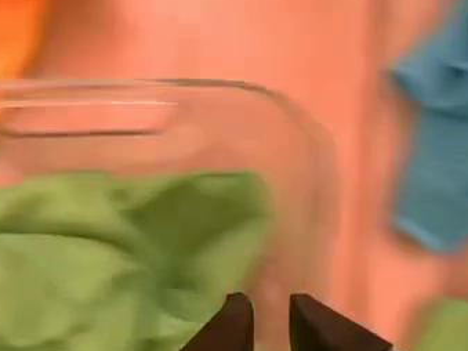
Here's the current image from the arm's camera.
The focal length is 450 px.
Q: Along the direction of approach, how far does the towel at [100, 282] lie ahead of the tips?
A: 6.6 centimetres
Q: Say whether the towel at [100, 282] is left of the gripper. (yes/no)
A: yes
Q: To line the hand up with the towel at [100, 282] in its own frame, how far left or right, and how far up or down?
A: left by 6.1 centimetres / down by 2.0 centimetres
